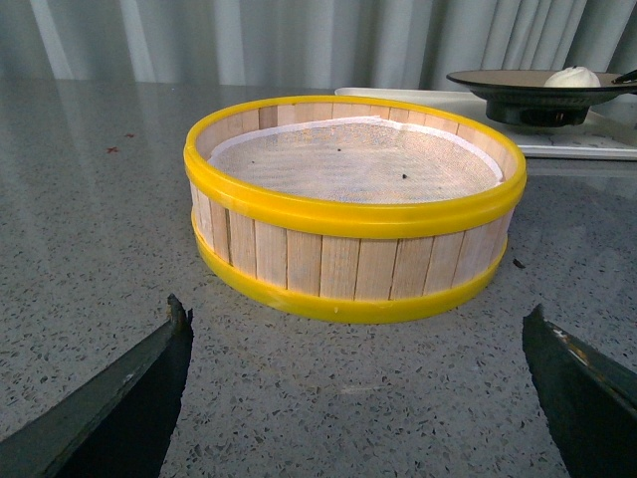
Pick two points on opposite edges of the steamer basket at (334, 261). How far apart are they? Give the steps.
True size: about 17.7 cm
Opposite edges: (192, 197), (509, 221)
Size in the image = sqrt((509 - 192)^2 + (221 - 197)^2) = 318 px
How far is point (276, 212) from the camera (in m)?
0.18
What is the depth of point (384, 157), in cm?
34.0
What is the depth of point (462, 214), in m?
0.19
